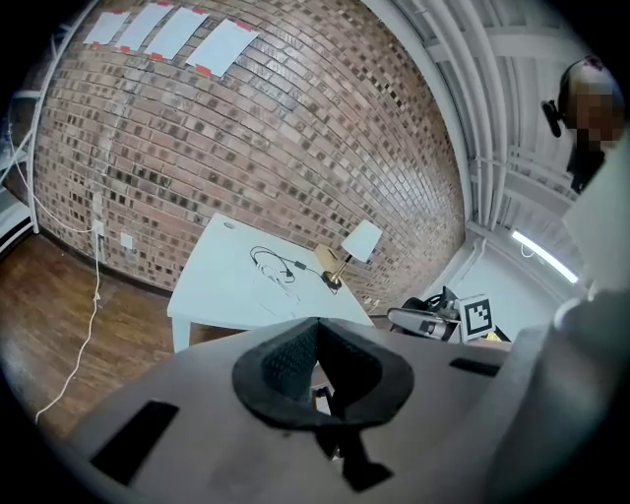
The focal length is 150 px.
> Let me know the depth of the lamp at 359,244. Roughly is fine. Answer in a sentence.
The z-distance from the camera to the lamp at 359,244 is 69 cm.
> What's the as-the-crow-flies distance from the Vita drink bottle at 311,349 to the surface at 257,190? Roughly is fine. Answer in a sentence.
This image doesn't seem to have a Vita drink bottle in it.
